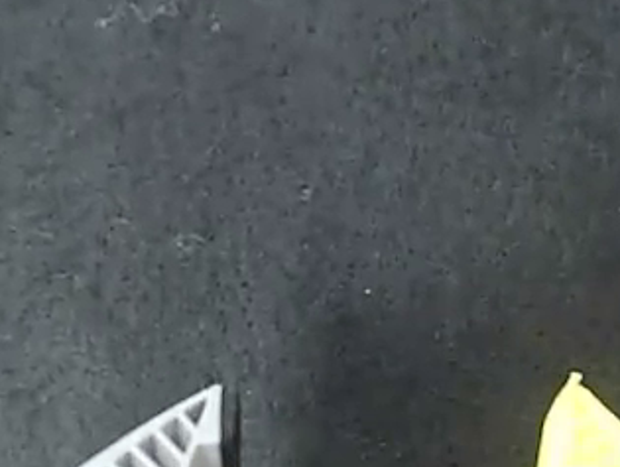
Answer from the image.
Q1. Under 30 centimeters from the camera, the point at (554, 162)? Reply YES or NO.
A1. YES

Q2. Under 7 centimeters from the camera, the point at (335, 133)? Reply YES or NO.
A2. NO

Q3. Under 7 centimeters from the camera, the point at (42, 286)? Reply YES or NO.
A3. NO

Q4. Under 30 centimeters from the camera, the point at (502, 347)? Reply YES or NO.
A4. YES

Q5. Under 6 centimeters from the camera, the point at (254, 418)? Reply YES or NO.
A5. NO

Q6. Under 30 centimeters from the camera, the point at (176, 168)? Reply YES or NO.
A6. YES

